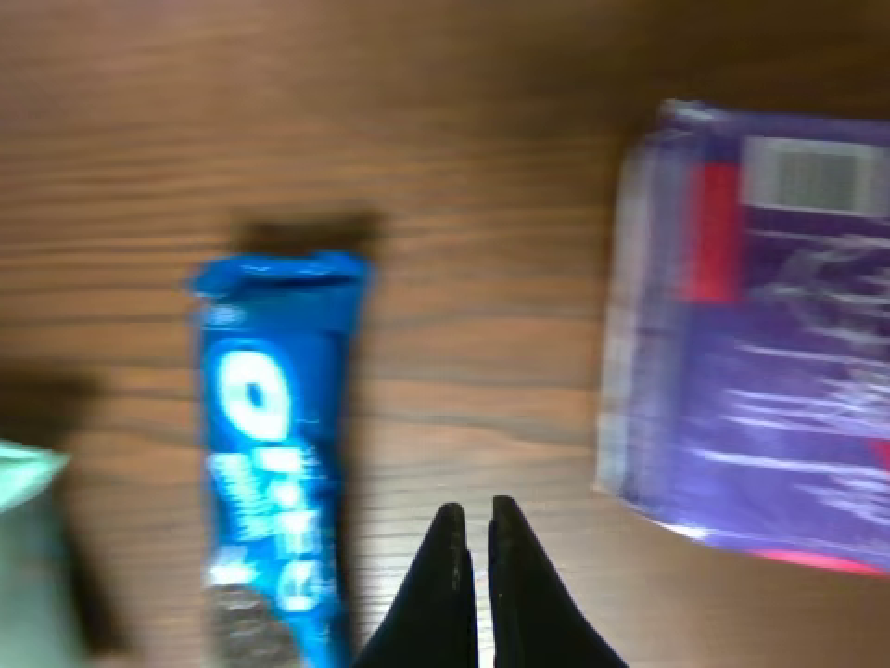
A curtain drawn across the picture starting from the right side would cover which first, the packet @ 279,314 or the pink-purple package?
the pink-purple package
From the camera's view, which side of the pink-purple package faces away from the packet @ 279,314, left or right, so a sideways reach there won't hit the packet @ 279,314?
right
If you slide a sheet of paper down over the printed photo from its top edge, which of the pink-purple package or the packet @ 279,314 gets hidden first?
the packet
